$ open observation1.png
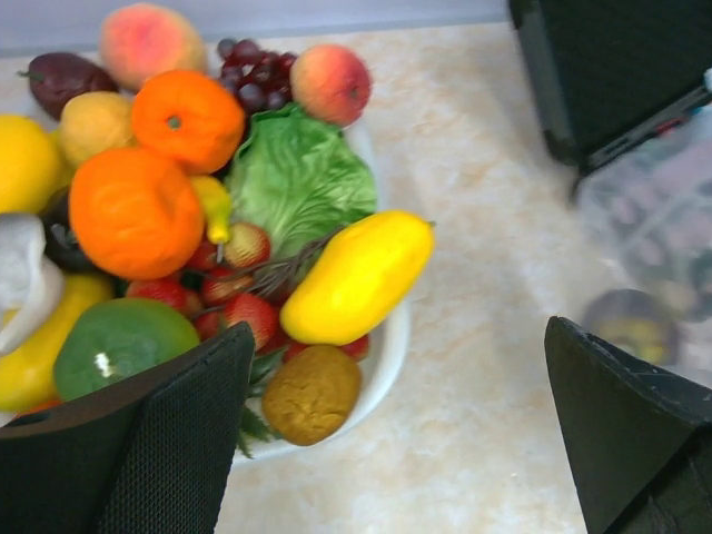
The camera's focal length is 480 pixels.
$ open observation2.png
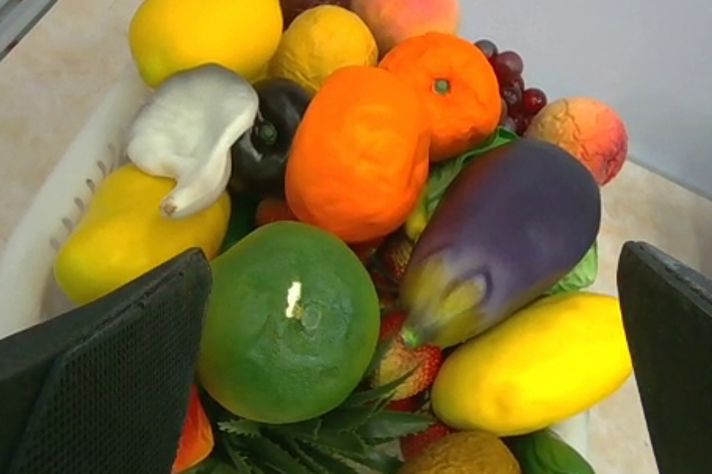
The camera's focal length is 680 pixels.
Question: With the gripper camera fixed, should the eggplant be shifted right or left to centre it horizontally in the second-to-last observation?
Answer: Right

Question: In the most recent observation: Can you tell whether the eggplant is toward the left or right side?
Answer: Right

